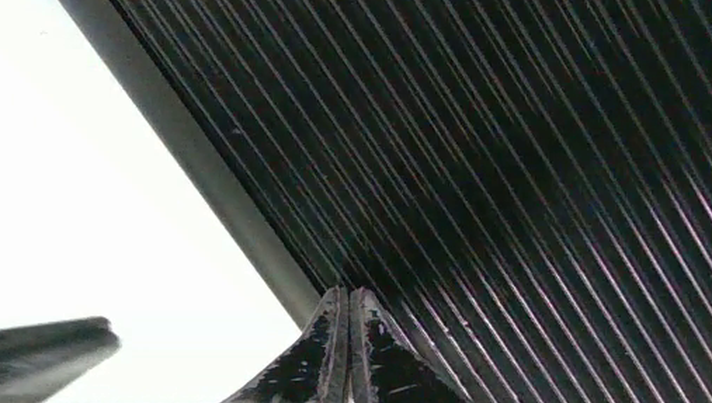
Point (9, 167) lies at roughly 0.243 meters from the camera.
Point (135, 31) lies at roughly 0.142 meters from the camera.
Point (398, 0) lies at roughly 0.135 meters from the camera.
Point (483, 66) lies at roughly 0.135 meters from the camera.
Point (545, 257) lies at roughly 0.144 meters from the camera.
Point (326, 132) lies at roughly 0.143 meters from the camera.
